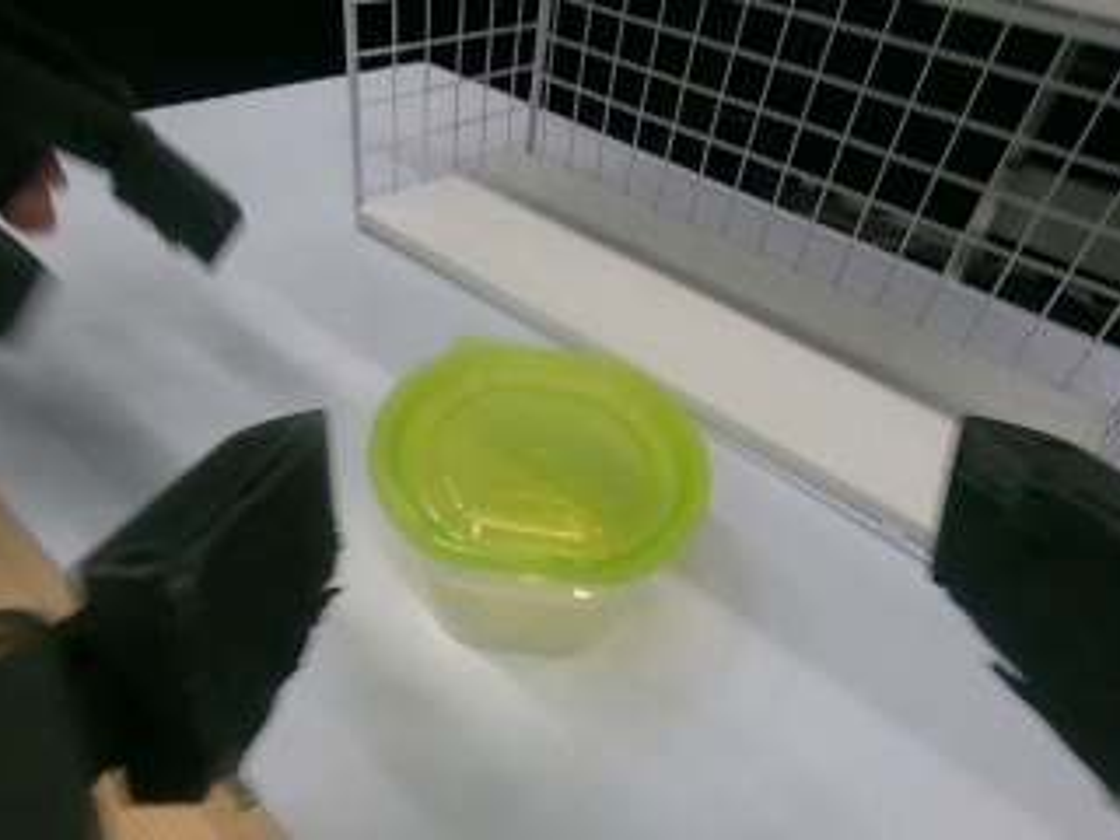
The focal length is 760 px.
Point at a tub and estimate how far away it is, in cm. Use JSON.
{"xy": [540, 460], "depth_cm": 25.3}
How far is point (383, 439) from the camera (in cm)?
22.7
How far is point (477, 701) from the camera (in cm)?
23.5
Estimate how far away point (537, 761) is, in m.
0.223
